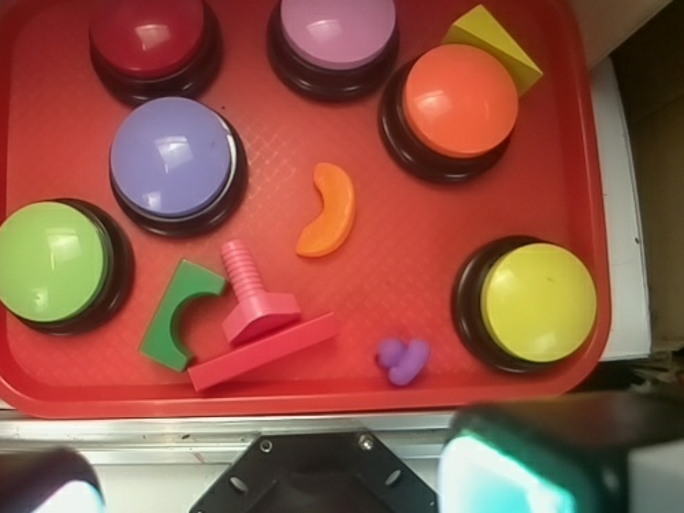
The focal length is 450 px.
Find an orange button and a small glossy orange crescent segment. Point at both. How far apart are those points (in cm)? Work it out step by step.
Orange button: pixel (458, 101), depth ≈ 26.3 cm
Small glossy orange crescent segment: pixel (331, 209), depth ≈ 27.8 cm
Difference in the image plane ≈ 9.8 cm
Depth difference = 27.8 - 26.3 = 1.5 cm
Straight-line distance = √(difference in the image plane² + depth difference²) = √(9.8² + 1.5²) = 9.9 cm
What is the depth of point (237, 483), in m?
0.27
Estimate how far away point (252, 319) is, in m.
0.25
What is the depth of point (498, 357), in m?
0.27
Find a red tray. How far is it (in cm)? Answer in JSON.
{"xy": [412, 260], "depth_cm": 29.1}
